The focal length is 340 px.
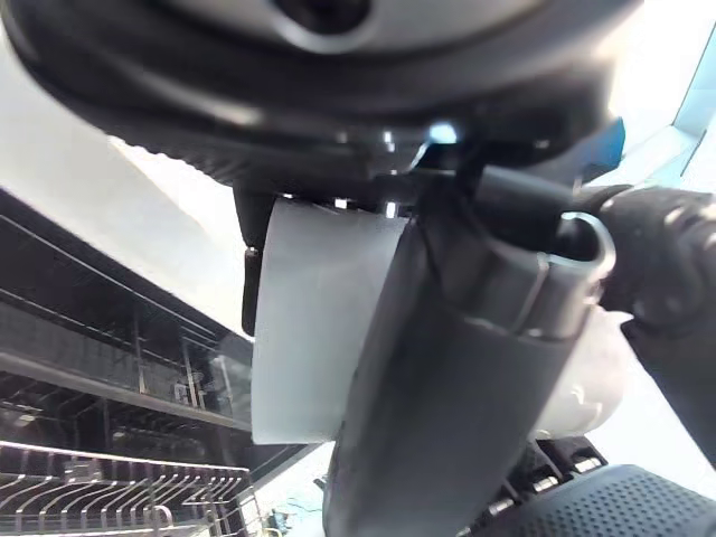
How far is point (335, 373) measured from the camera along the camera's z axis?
85 millimetres

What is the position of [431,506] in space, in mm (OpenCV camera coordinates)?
(13, 48, 73)

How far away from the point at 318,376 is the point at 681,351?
0.09 m

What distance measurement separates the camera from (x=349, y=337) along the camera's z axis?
0.08 meters

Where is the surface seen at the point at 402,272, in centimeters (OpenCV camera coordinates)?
(0.6, -0.2, 6.4)

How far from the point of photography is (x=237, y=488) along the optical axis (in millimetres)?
541

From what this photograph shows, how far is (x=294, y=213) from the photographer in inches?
3.51

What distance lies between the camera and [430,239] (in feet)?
0.19

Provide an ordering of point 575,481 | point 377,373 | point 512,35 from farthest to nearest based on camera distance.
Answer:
1. point 575,481
2. point 377,373
3. point 512,35

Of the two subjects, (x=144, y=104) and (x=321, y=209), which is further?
(x=321, y=209)

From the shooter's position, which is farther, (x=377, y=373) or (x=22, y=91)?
(x=22, y=91)

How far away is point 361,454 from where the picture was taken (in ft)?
0.24

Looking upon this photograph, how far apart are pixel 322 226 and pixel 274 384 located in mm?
42

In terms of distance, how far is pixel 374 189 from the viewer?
2.90 inches

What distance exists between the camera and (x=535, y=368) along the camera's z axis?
60 mm

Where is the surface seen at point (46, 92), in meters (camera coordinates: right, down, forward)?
(-0.050, -0.029, 0.052)

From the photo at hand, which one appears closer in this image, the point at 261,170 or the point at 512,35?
the point at 512,35

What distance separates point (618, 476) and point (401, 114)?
5.55 inches

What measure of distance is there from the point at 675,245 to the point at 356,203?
3.19 inches

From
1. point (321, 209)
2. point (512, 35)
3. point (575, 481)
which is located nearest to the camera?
point (512, 35)

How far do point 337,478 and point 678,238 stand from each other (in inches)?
4.06

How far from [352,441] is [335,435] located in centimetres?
1.7

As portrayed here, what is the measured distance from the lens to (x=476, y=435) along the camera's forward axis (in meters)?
0.07
